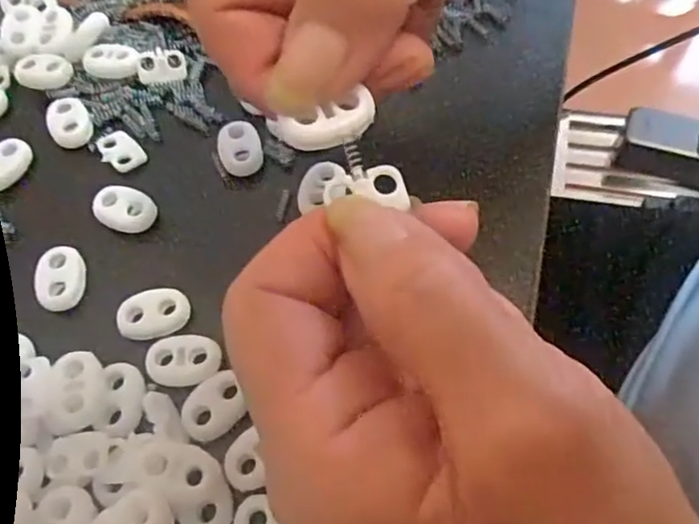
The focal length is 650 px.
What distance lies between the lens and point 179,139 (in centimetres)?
24.1

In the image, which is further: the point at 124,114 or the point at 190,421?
the point at 124,114

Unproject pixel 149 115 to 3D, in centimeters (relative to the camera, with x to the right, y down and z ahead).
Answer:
(-7.6, -5.6, 24.6)

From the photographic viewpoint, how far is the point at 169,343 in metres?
0.198

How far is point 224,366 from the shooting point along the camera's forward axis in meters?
0.196

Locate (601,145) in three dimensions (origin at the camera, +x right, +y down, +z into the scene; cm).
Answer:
(29.8, -13.8, 76.5)

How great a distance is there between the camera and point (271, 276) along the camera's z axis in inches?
5.20

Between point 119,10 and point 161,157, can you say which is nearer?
point 161,157

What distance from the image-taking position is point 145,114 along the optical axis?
24.6 centimetres

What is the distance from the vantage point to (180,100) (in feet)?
0.819

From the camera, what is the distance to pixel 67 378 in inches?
7.31

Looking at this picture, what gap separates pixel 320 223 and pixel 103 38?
17.1 cm

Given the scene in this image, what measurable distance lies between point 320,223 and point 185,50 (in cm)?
15.7

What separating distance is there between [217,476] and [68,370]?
0.054 metres

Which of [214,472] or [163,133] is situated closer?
[214,472]

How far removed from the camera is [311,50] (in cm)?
13.8

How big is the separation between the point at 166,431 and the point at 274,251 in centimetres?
7.6

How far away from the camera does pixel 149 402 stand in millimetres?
186

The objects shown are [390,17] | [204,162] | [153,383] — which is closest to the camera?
[390,17]

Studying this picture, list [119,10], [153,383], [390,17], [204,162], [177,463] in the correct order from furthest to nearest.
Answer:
[119,10] > [204,162] > [153,383] > [177,463] > [390,17]

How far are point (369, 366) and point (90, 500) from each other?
100 millimetres

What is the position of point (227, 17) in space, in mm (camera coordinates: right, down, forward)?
(-28, -56, 147)

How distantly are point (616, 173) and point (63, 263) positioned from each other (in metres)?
0.675
